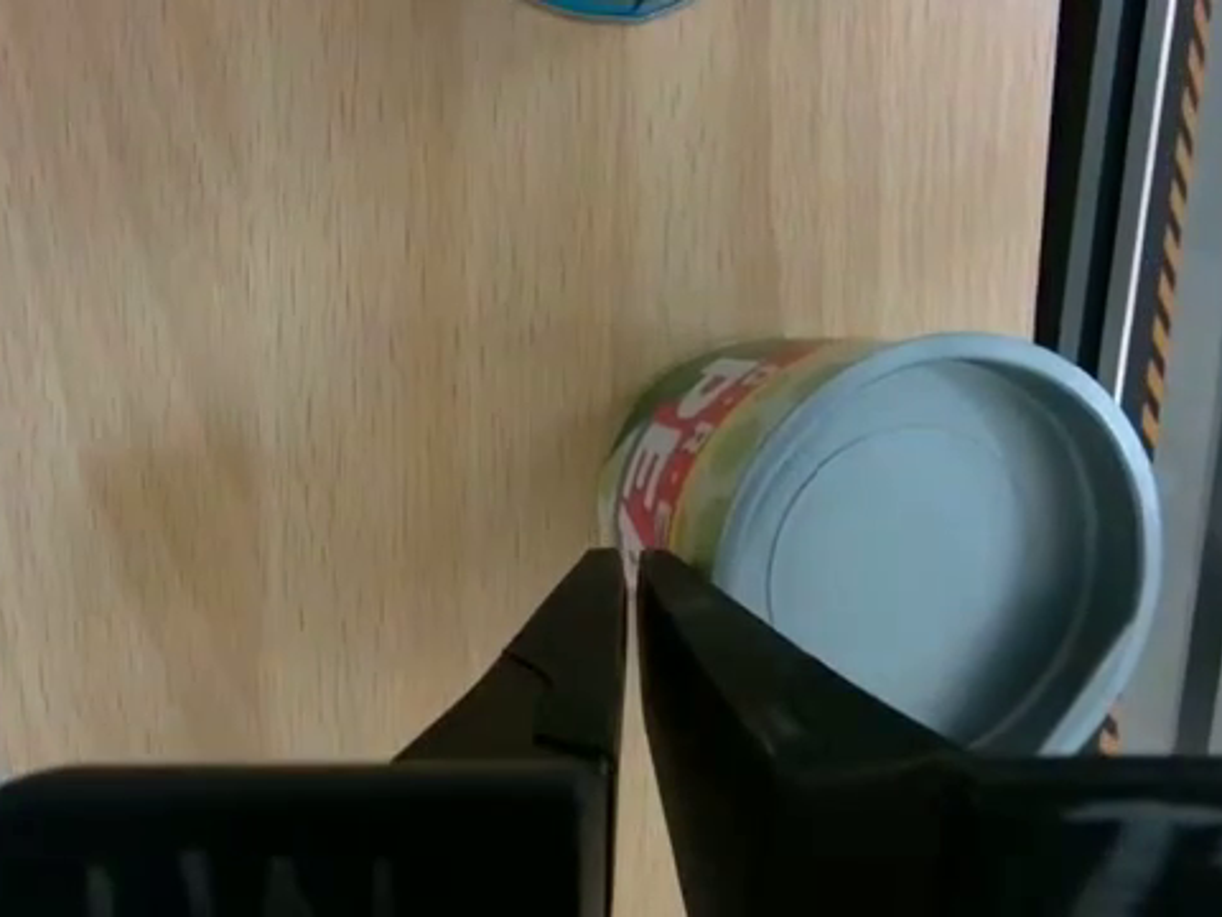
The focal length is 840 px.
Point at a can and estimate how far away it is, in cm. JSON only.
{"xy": [897, 487], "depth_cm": 11.2}
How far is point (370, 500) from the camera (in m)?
0.15
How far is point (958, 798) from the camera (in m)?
0.04
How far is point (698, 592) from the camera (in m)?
0.09
